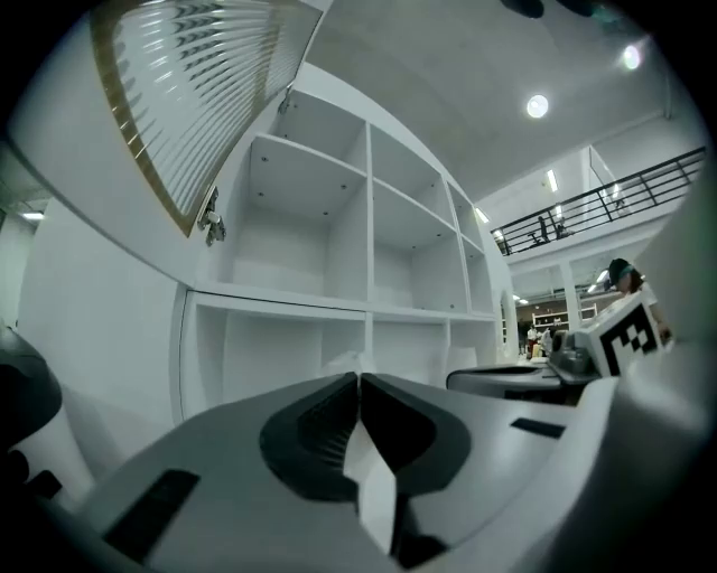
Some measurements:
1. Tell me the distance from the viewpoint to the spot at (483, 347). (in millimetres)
Around 644 millimetres.
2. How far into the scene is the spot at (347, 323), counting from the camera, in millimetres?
Approximately 336 millimetres.
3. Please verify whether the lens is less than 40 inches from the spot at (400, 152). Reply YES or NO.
YES
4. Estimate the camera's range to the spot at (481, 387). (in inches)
Estimated at 4.6 inches.
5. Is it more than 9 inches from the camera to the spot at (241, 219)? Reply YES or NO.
YES
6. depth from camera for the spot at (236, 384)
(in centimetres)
The spot at (236, 384) sits about 32.8 centimetres away.
